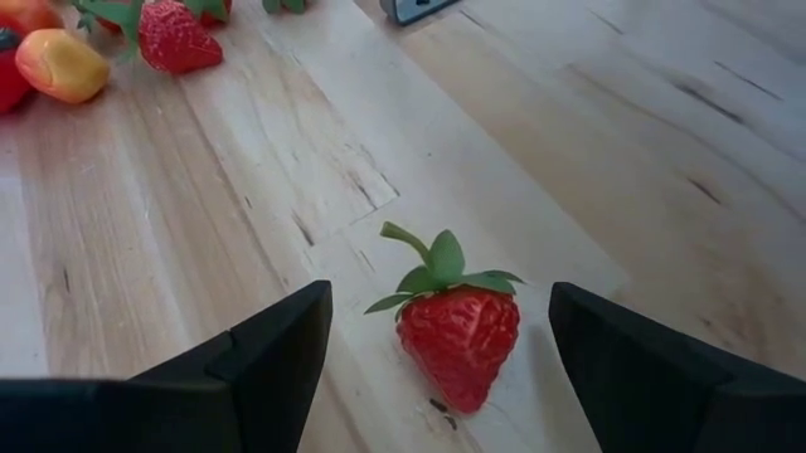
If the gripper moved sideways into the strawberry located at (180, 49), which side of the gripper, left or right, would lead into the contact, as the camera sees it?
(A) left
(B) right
A
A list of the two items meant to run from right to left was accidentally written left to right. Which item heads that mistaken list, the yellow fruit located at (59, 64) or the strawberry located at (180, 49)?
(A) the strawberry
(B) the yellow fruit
B
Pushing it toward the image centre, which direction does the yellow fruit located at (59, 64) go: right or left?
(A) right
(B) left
A
